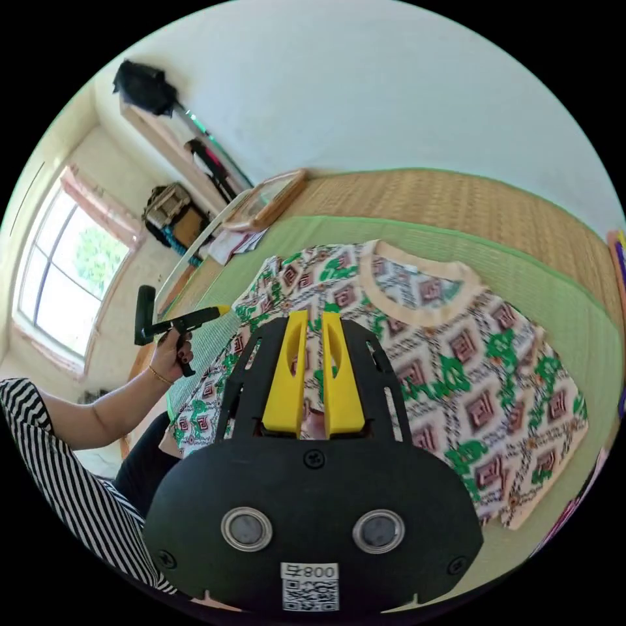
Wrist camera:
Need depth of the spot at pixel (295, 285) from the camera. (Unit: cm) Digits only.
36.9
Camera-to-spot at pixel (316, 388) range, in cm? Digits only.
25.4
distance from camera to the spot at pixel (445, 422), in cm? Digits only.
15.9
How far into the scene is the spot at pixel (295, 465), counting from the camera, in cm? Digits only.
4.3
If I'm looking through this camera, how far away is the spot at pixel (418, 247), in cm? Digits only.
27.6
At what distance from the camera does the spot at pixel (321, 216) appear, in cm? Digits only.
45.5
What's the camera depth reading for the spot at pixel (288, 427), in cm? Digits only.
5.8
